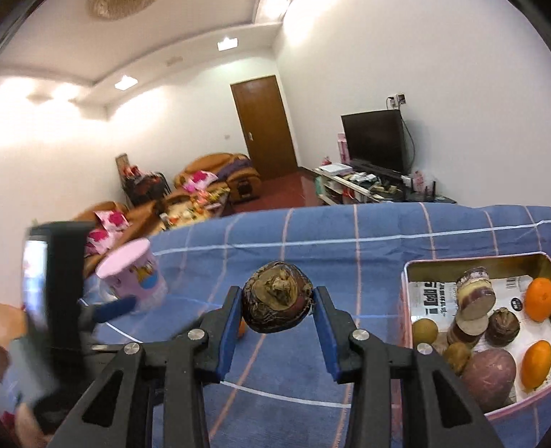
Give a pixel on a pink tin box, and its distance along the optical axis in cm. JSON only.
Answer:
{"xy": [405, 293], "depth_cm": 14.8}

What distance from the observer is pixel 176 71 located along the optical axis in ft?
10.599

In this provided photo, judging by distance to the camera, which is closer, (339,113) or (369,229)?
(369,229)

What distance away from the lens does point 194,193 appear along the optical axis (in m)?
3.094

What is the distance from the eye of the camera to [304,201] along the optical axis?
2.834 meters

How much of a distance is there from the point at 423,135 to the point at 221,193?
188.3cm

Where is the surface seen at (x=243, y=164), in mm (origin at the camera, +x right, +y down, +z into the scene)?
(-510, -949, 3433)

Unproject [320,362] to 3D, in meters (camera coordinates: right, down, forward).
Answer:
(0.038, 0.116, 0.156)

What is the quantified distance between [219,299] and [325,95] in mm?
2661

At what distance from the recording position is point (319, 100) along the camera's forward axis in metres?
2.477

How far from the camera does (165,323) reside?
23.6cm

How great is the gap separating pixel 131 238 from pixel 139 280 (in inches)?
93.56

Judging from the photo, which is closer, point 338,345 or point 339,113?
point 338,345

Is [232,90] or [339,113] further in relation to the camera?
[232,90]

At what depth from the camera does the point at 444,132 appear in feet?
3.022

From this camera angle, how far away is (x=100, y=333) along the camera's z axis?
22.6 centimetres

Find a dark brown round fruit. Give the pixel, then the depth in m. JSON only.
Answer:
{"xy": [277, 297], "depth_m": 0.105}

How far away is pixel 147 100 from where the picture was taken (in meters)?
3.309

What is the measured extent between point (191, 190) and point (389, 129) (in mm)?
2804
